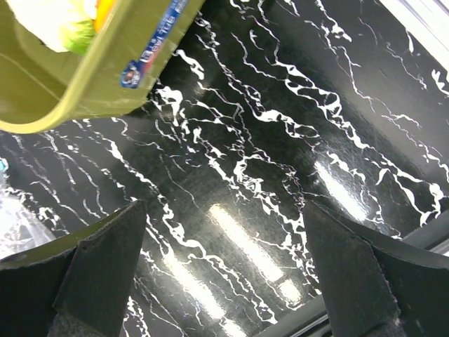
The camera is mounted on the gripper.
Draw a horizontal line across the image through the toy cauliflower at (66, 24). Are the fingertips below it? Yes.
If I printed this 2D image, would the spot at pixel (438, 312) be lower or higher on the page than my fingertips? In the 2D image, the spot at pixel (438, 312) appears lower than the fingertips.
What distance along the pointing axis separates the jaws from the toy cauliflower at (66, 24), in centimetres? The approach depth from the fingertips to the toy cauliflower at (66, 24) is about 25.5 centimetres.
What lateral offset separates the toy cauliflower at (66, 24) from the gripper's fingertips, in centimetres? The sideways correction needed to align the end effector with the toy cauliflower at (66, 24) is 18.6 centimetres to the left.
